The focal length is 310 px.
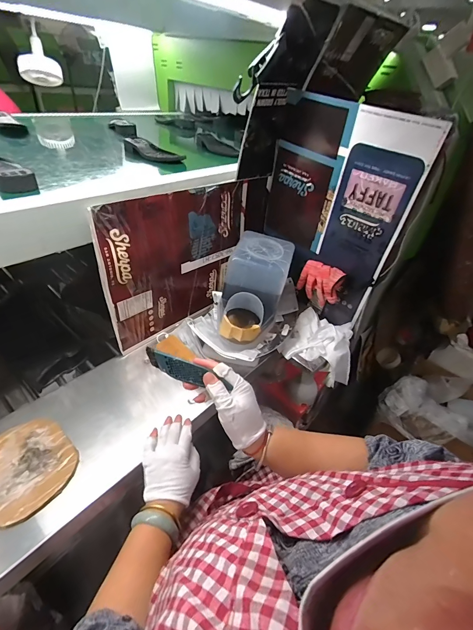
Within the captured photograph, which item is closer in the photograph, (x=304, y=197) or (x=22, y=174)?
(x=22, y=174)

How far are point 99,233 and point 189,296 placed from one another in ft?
0.93

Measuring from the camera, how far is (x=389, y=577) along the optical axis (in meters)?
0.08

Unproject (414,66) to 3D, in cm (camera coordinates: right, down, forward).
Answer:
(50.8, -71.1, 88.5)

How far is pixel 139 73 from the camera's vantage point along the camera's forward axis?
1787 mm

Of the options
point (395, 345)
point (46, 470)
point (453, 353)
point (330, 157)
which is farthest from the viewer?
point (395, 345)

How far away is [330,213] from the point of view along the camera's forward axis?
675mm

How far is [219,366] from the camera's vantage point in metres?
0.43

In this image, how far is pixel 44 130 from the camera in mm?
1299

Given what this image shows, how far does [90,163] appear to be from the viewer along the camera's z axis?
0.67 metres

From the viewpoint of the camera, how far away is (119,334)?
2.169 ft

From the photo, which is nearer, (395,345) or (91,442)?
(91,442)

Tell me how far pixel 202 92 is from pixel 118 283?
3.746 feet

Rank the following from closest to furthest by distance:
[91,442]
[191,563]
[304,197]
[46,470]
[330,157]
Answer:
1. [191,563]
2. [46,470]
3. [91,442]
4. [330,157]
5. [304,197]

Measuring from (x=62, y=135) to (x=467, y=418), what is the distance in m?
2.00

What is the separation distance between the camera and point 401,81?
2.646 ft

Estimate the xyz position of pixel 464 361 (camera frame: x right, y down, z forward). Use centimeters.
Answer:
(84.3, 17.1, 114.5)

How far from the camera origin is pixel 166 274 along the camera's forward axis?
0.68m

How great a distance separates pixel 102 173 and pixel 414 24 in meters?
0.91

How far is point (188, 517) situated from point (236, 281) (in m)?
0.45

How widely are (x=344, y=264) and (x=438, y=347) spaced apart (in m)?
0.75

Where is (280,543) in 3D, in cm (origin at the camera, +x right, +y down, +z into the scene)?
(4.0, 20.7, 28.0)

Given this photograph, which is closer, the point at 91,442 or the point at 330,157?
the point at 91,442
